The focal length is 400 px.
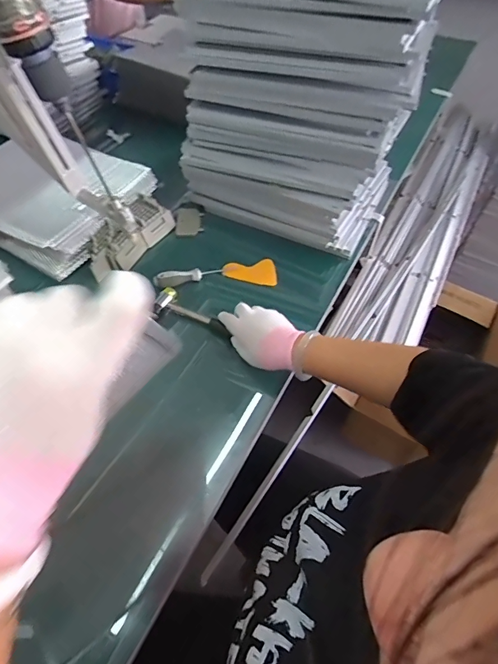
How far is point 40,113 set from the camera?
0.328 m

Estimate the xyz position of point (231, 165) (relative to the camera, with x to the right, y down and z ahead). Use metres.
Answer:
(-0.033, -0.306, 0.737)

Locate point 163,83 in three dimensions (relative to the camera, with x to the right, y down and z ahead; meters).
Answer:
(-0.217, -0.632, 1.018)

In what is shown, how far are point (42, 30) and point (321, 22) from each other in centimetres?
42.1

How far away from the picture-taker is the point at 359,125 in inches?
23.98

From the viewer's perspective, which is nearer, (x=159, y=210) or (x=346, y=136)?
(x=346, y=136)

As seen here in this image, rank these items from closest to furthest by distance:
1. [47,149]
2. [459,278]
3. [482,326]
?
[47,149] < [482,326] < [459,278]

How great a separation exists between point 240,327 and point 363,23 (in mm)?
435

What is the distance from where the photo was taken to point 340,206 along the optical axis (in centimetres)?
70.2

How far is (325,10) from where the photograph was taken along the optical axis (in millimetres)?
517

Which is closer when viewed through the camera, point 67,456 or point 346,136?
point 67,456

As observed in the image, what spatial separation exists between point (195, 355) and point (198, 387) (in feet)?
0.205

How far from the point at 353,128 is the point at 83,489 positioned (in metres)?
0.737

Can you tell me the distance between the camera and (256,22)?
56.9 centimetres

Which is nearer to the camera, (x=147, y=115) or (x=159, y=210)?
(x=159, y=210)

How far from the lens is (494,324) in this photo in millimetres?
1138

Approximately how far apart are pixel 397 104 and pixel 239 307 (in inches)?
14.77

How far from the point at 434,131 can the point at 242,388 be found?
43.34 inches

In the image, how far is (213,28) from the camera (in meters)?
0.593

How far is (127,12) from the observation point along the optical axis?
4.960ft

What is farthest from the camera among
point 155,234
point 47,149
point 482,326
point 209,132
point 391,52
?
point 482,326

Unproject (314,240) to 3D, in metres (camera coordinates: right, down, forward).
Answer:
(0.129, -0.180, 0.785)

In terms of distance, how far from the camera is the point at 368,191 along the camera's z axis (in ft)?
2.667
